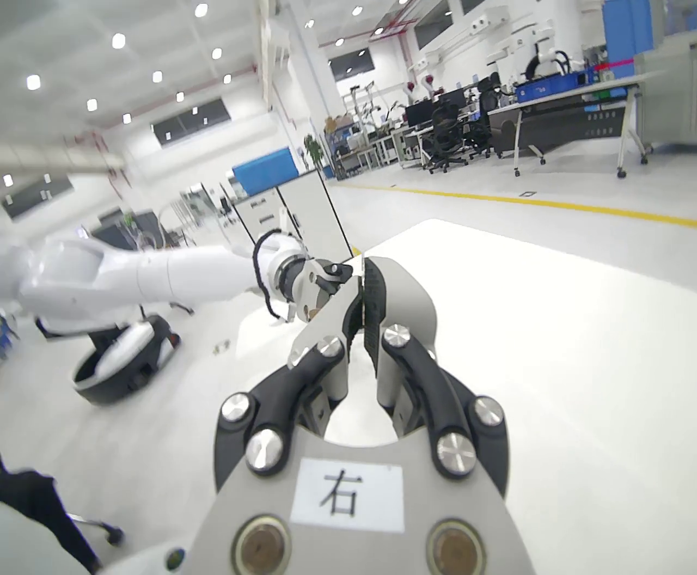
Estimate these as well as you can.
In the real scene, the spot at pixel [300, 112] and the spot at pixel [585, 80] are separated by 5.83 m, point to point.
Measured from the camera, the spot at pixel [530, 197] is 2.36 m away.
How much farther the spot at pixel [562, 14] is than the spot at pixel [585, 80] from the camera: 2.37 m.
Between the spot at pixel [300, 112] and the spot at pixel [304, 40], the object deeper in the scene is the spot at pixel [300, 112].
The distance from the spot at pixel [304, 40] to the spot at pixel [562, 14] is 5.04 m.
